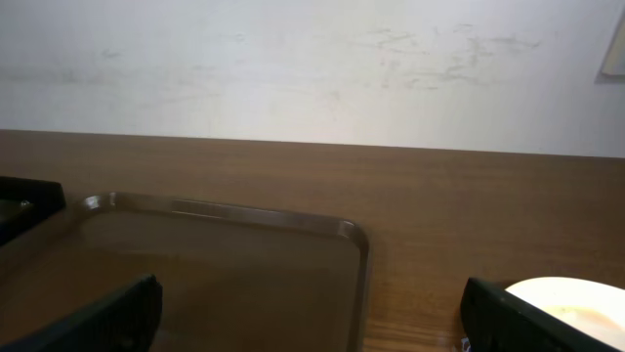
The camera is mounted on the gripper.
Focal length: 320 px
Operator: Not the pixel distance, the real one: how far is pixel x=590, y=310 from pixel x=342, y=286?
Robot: 21 cm
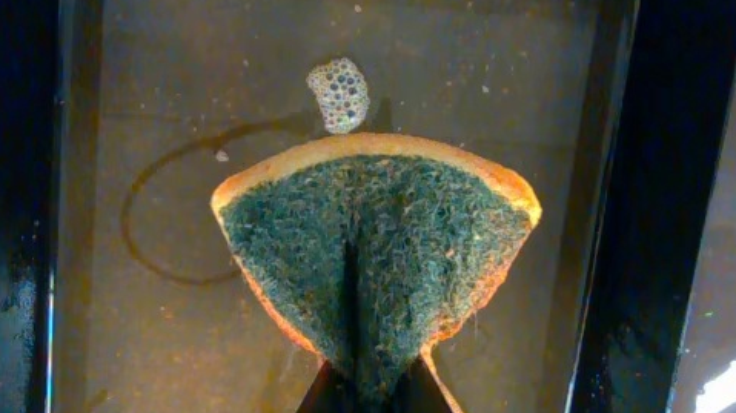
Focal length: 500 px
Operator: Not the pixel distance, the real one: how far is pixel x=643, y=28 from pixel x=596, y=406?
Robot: 12 cm
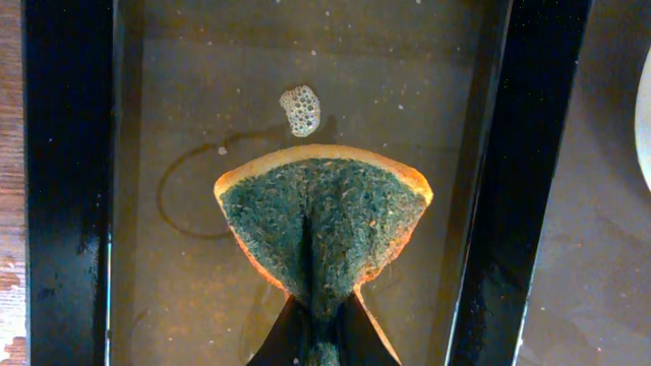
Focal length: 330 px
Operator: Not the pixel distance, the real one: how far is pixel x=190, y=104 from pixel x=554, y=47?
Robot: 15 cm
